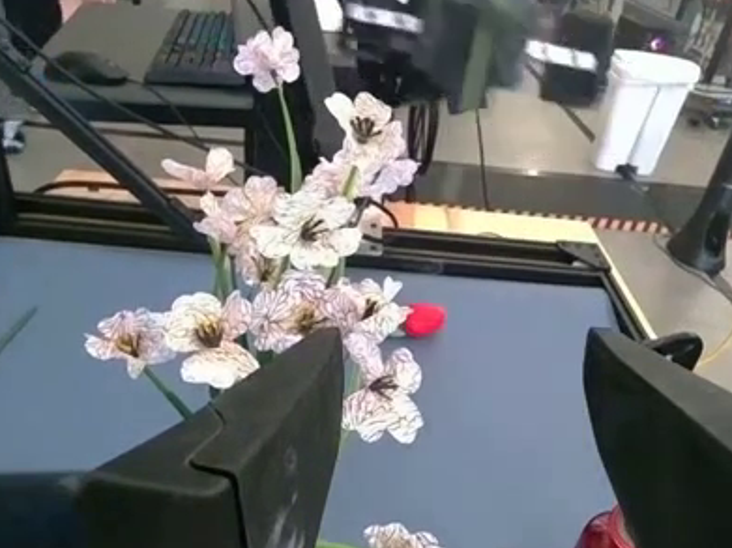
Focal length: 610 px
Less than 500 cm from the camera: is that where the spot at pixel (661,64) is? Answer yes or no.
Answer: Yes
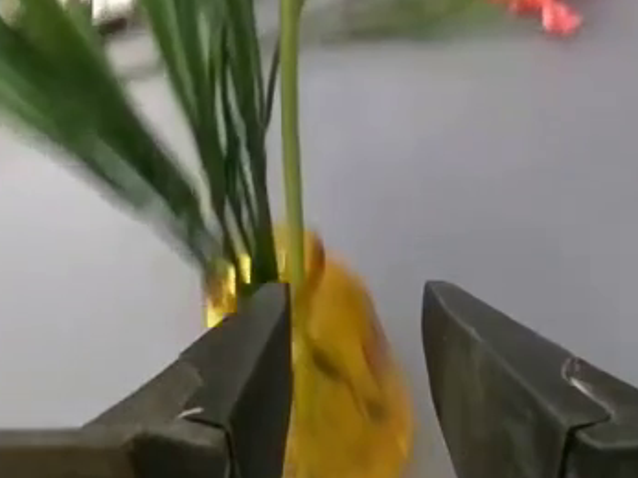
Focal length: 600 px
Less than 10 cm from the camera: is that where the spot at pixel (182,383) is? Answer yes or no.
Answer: Yes
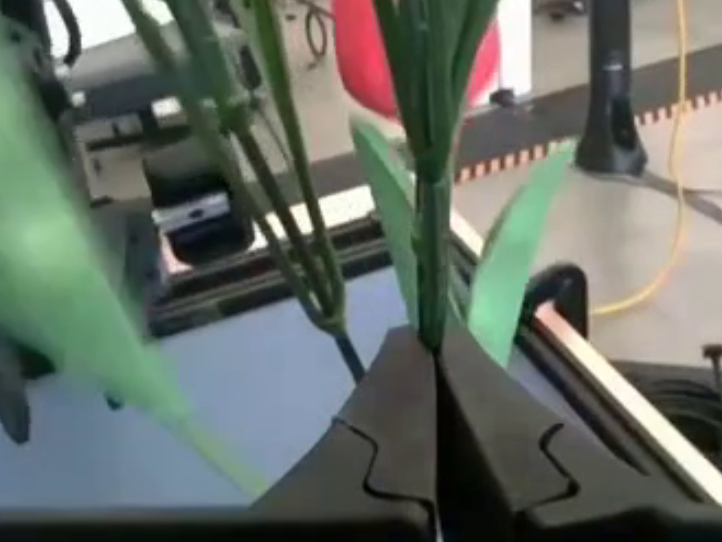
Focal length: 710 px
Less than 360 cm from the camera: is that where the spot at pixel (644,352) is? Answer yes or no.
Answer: Yes
